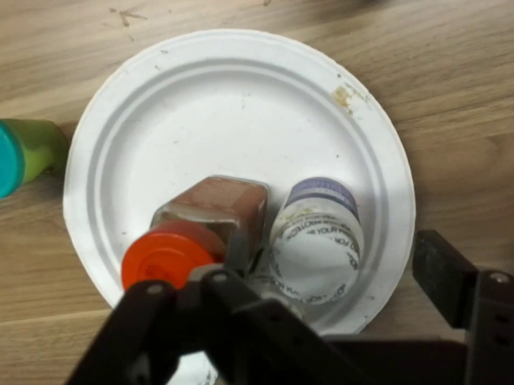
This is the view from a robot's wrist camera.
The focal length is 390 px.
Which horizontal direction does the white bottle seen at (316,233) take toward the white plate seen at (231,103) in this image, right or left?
Left.
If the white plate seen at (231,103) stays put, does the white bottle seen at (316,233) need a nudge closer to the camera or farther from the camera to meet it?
Farther.
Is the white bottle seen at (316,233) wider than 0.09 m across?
Nope.
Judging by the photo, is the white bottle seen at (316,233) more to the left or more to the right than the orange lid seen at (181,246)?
Right.
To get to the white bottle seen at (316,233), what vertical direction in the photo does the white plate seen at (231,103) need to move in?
Down.
